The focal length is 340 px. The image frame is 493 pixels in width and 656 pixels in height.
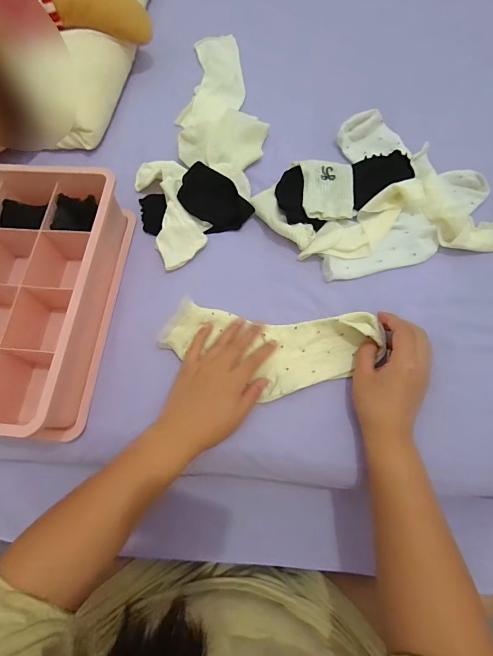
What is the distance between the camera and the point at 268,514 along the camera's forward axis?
0.437m

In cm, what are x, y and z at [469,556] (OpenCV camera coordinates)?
(25.2, 25.8, 38.9)

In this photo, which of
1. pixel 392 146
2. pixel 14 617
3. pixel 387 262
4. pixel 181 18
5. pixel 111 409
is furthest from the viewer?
pixel 181 18

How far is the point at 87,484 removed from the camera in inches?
13.10

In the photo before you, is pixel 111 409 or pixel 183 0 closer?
pixel 111 409

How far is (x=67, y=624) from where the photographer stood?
0.937ft

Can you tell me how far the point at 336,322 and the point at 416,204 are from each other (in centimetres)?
19.0

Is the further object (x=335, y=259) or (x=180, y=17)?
(x=180, y=17)

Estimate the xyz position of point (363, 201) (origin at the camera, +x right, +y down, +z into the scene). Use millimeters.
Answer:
(148, -161, 435)

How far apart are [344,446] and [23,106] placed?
1.913 feet

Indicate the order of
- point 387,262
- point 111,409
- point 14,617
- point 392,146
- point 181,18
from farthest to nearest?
point 181,18 > point 392,146 > point 387,262 > point 111,409 > point 14,617

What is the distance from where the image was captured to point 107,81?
1.595 ft

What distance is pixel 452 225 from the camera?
16.12 inches

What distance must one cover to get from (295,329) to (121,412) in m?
0.217

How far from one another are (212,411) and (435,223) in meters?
0.351

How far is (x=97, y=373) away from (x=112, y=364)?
0.75 inches

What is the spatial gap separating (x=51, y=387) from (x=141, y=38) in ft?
1.773

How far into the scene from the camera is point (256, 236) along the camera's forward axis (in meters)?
0.450

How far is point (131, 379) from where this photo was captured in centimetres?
38.6

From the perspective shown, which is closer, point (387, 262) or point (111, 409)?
point (111, 409)

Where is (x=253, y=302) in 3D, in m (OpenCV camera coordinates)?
(0.008, -0.032, 0.425)

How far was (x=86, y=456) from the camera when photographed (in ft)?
1.251

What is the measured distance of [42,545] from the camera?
31.0 cm
